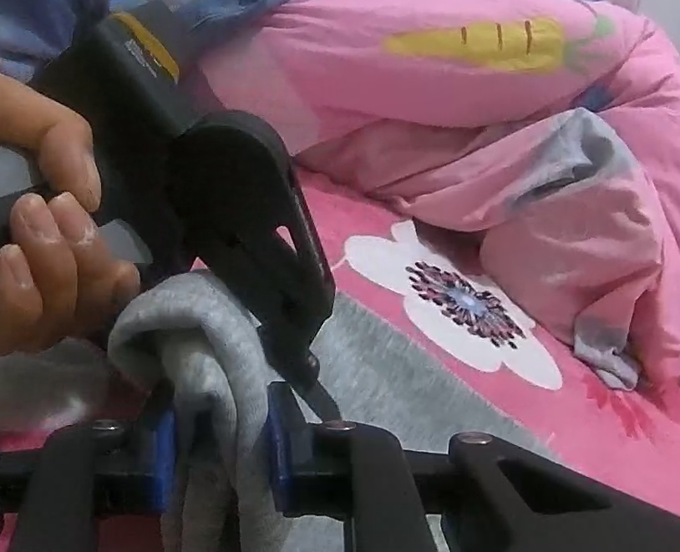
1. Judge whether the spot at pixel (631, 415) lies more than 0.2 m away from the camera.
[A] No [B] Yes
[B]
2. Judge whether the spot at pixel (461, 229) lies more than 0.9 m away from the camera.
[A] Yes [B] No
[B]
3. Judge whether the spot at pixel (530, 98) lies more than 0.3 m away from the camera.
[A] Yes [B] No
[A]
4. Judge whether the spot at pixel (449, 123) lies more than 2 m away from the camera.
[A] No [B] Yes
[A]
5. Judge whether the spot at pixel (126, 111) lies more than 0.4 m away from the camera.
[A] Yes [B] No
[B]
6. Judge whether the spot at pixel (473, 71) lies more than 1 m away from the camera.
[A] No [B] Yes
[A]
